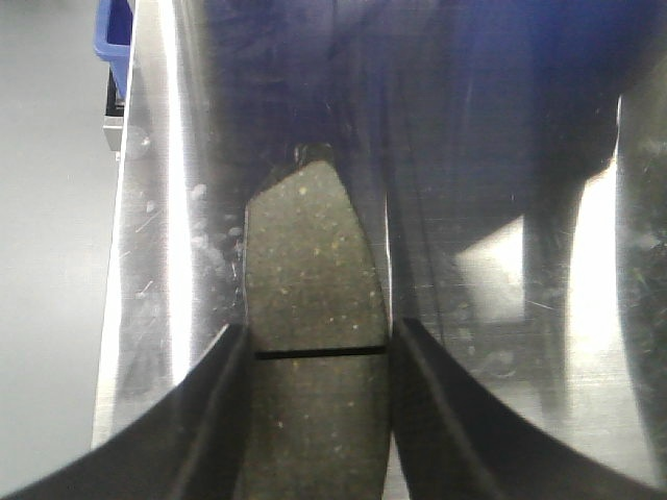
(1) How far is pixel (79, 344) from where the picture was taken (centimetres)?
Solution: Somewhere near 100.2 cm.
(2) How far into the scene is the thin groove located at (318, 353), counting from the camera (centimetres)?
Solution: Looks like 11.7 cm.
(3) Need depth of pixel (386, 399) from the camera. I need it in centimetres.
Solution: It's about 11.5 cm away.
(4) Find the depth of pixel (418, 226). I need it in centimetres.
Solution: 27.9 cm from the camera.
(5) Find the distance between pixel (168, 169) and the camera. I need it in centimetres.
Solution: 28.6 cm.
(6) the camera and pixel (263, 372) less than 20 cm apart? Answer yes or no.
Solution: yes
